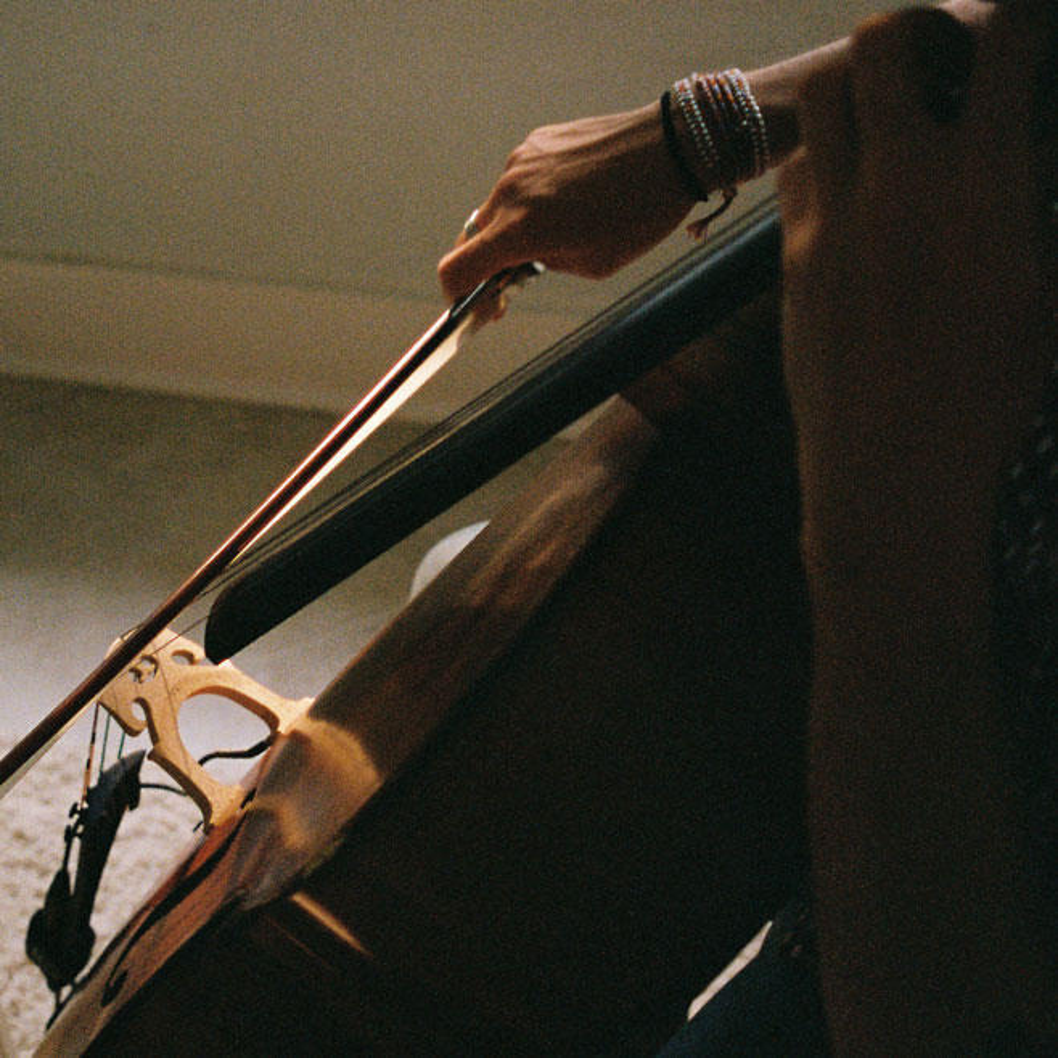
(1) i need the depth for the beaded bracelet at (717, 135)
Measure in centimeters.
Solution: ~83 centimeters.
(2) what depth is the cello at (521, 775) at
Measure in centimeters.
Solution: ~74 centimeters.
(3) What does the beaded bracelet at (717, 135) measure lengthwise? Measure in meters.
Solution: ~0.08 meters.
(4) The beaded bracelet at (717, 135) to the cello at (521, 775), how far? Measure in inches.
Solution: ~13 inches.
